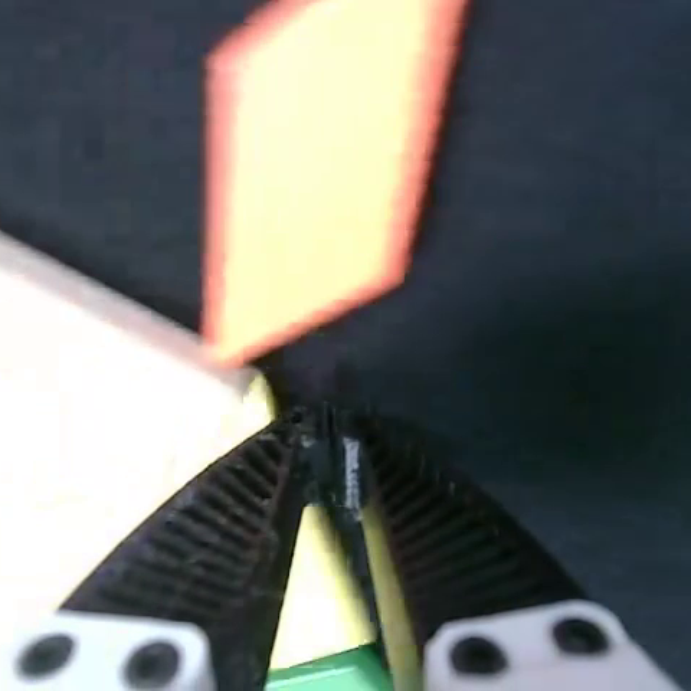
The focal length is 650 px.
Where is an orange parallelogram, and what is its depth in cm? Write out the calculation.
Pixel: (317, 173)
Opposite edges: (204, 181), (426, 184)
Size in pixels = √((426 - 204)² + (184 - 181)²) = 222 px
True size ≈ 3.5 cm
Distance = focal length · true size / size in pixels = 650 · 3.5 / 222 = 10.2 cm
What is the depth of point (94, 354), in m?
0.119
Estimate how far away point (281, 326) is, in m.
0.113
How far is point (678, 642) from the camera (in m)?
0.155
